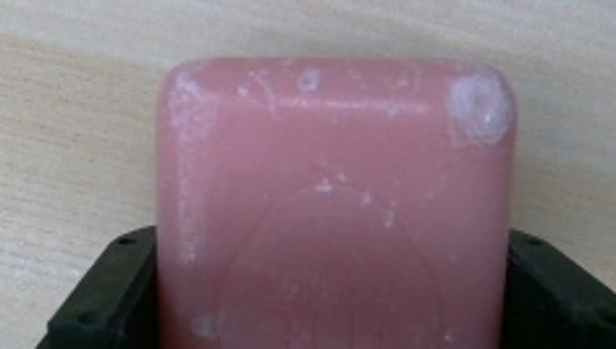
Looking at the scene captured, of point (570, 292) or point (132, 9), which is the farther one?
point (132, 9)

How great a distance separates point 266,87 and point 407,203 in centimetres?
2.3

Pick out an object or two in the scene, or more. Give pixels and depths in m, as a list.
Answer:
- pink soap bar (336,310): 0.073 m

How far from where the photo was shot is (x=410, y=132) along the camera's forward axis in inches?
2.85

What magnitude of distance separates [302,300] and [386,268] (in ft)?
0.04

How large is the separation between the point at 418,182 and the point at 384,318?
18 millimetres

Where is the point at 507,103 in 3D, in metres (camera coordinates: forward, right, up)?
(0.074, 0.025, 0.009)

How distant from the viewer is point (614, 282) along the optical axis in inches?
4.66

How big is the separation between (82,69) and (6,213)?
3.7cm

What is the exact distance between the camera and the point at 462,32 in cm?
11.8

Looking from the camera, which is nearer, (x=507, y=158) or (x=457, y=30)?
(x=507, y=158)

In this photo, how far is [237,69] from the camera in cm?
7.5

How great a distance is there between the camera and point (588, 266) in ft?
0.39

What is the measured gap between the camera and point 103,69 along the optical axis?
0.12m

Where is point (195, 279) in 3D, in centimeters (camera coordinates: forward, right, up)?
(7.4, -1.5, -1.4)

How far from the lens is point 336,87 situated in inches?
2.90

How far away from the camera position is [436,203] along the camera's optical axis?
2.87 inches
